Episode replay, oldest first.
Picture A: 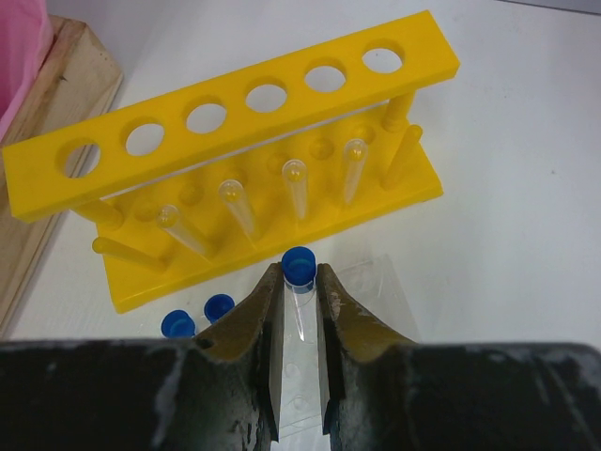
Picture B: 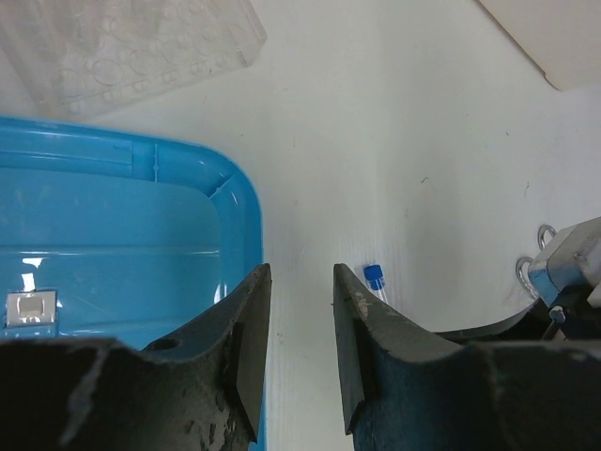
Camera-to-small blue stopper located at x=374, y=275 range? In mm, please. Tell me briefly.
Around 271 millimetres.
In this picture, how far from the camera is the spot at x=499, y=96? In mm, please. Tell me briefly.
Approximately 368 millimetres.
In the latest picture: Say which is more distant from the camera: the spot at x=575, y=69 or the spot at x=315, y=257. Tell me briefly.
It's the spot at x=575, y=69.
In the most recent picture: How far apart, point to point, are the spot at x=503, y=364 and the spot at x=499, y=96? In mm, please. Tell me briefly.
Around 405 millimetres.
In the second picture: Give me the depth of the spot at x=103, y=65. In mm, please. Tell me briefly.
Approximately 216 millimetres.
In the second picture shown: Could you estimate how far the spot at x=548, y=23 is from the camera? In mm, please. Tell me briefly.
It's 346 millimetres away.
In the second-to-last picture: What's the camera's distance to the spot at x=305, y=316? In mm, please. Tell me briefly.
233 millimetres or so.
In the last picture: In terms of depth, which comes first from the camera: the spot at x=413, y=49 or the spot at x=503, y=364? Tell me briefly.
Closer: the spot at x=503, y=364
